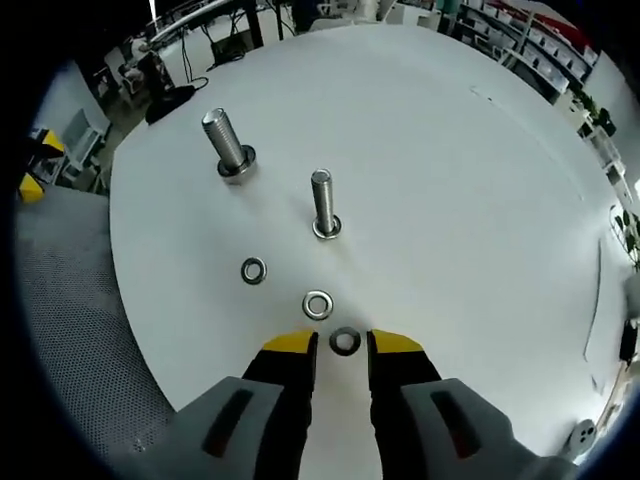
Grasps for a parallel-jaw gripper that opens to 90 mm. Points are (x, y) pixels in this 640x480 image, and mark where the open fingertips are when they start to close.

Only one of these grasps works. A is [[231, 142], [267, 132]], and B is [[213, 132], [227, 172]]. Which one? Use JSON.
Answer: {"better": "B", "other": "finger_hits_object"}

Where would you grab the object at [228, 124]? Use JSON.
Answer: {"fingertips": [[196, 161], [261, 133]]}

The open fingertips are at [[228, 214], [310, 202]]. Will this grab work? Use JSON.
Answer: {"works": false, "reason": "finger_hits_object"}

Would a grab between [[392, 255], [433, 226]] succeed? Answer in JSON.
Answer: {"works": false, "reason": "misses"}

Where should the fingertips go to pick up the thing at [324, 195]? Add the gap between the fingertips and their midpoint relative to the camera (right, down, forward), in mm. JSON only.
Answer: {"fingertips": [[277, 226], [369, 195]], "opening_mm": 55, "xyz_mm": [-5, -16, 117]}

